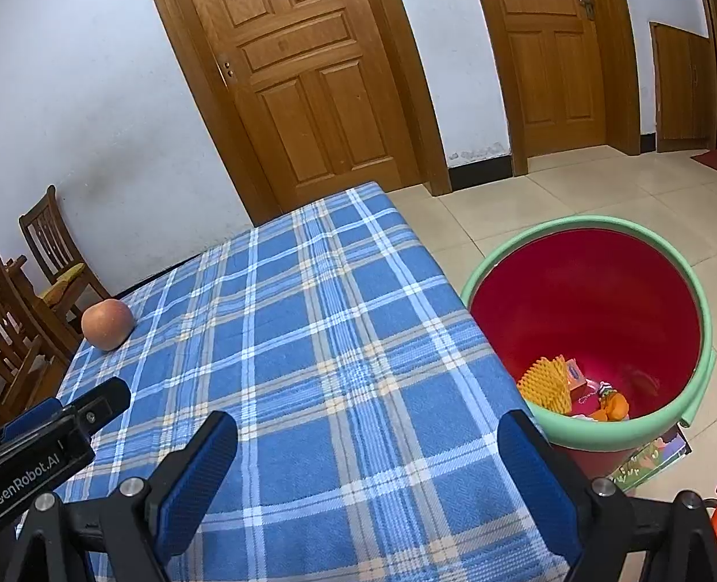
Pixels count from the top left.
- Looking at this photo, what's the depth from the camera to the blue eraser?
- I don't see a blue eraser.
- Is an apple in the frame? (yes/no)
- yes
